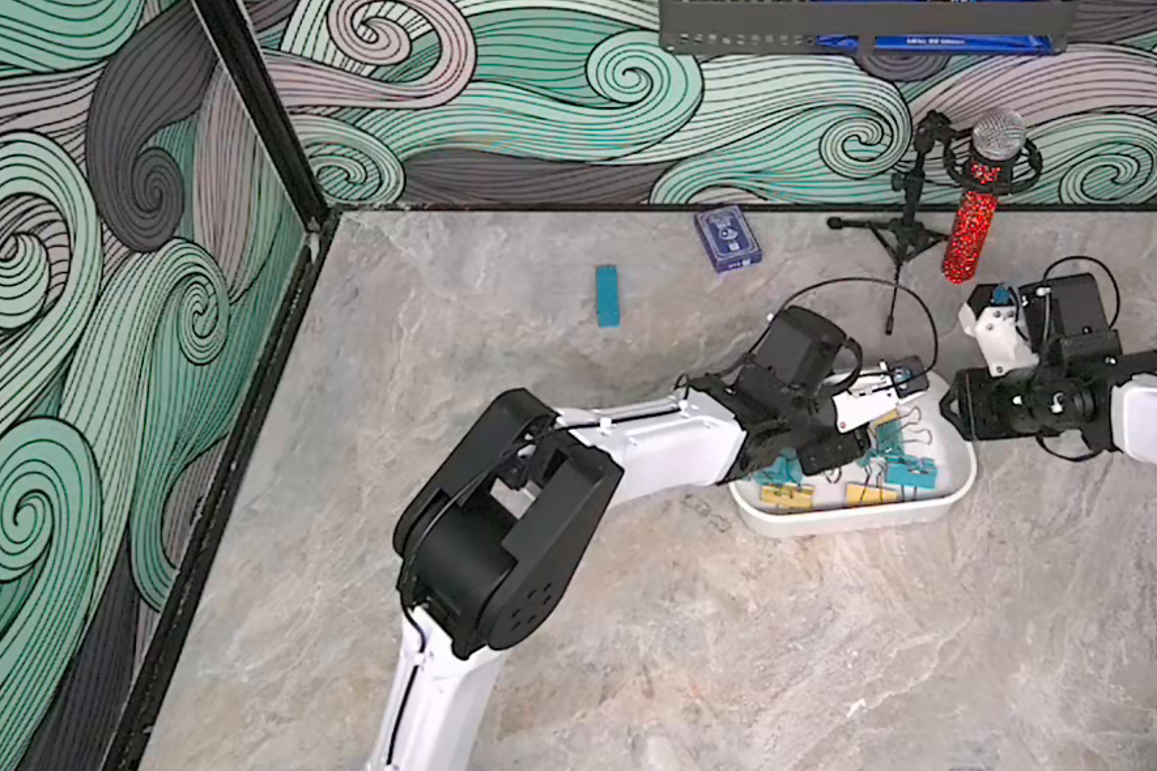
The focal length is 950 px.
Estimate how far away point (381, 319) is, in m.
1.13
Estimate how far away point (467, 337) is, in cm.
111.1
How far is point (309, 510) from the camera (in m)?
0.97
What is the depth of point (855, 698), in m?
0.85
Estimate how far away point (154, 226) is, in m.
0.95
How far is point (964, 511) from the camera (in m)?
0.96
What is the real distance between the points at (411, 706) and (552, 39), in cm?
74.4
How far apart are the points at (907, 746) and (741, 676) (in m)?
0.15
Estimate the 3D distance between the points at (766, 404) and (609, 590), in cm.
27.2
